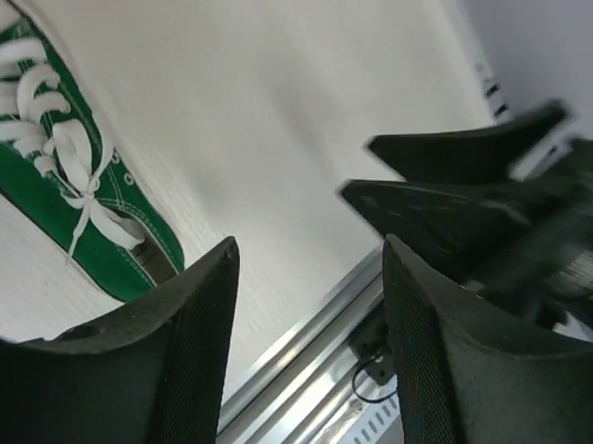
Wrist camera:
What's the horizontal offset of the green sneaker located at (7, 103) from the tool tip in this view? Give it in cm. Left 17.4 cm
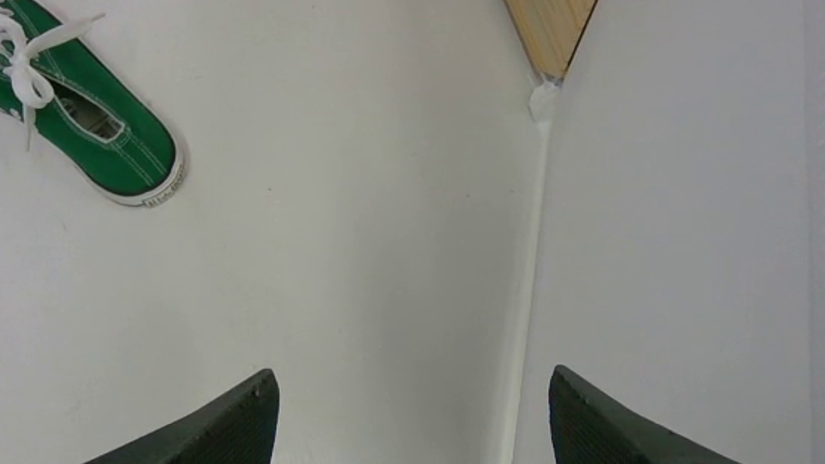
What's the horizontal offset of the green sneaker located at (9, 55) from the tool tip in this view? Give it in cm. Left 26.0 cm
